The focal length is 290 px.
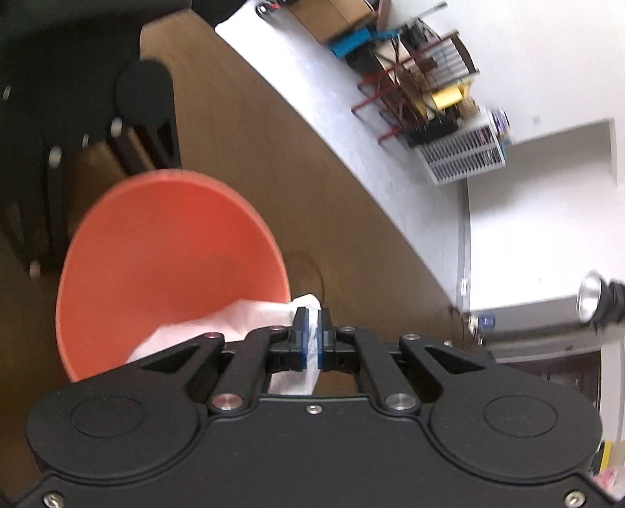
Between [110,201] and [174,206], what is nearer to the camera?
[110,201]

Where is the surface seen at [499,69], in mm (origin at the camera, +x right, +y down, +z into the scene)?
(1780, -1746, 1963)

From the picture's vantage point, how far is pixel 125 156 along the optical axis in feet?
0.43

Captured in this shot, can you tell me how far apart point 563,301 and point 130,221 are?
3630 mm

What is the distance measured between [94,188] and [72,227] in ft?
0.10

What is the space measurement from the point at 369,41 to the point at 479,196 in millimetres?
2503

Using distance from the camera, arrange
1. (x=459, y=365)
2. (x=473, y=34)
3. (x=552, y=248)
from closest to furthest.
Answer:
(x=459, y=365) < (x=473, y=34) < (x=552, y=248)

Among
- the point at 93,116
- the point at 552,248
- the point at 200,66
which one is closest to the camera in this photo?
the point at 93,116

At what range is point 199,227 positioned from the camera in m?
0.16

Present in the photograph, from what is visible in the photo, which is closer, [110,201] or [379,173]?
[110,201]

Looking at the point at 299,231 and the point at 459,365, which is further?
the point at 299,231

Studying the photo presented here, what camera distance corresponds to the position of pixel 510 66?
6.212ft

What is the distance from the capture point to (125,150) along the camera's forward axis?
0.13 m

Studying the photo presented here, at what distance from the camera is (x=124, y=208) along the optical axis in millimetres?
130

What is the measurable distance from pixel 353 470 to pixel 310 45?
2417 mm

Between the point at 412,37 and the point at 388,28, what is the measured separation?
0.766 ft

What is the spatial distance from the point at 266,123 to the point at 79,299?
9.88 inches

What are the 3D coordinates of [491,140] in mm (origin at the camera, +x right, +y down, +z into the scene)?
(1758, -1101, 2358)

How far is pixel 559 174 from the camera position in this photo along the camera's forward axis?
2.61 meters

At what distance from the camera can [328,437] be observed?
47 millimetres

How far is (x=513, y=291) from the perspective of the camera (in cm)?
270.7

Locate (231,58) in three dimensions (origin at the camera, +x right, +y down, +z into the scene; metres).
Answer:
(-0.091, -0.219, 0.269)

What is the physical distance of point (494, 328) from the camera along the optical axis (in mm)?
2960
